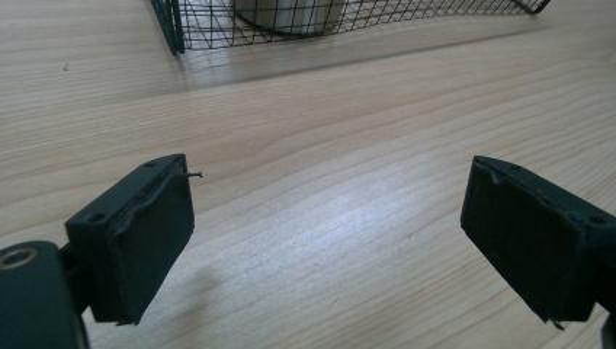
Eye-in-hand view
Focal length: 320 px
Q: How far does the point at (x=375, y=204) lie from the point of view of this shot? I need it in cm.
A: About 16.4 cm.
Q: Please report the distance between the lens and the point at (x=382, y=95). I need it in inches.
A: It's roughly 8.4 in from the lens.
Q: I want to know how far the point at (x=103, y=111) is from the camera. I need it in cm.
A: The camera is 16.4 cm from the point at (x=103, y=111).
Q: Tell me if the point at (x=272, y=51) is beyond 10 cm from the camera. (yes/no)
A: Yes
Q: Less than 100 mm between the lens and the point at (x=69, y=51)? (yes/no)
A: No
